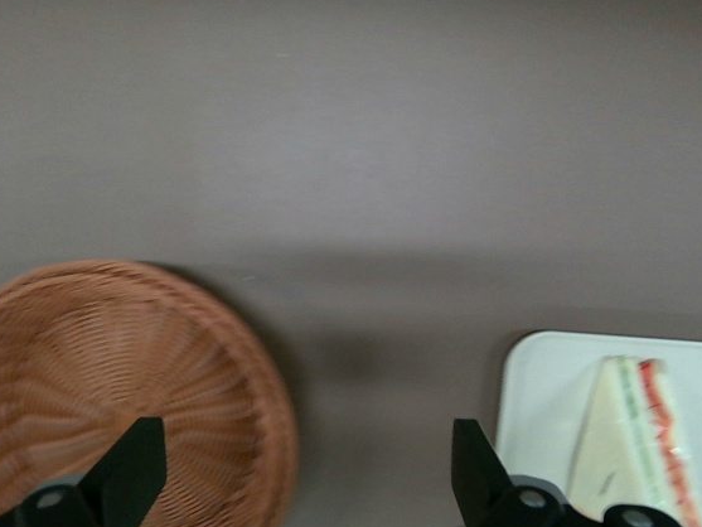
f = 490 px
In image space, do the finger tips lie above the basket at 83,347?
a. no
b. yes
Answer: a.
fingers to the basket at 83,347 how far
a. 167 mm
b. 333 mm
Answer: b.
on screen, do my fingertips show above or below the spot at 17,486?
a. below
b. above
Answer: b.
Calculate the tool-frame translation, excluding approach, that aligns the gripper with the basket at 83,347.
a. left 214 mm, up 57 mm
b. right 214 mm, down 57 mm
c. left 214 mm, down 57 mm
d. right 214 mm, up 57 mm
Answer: c.
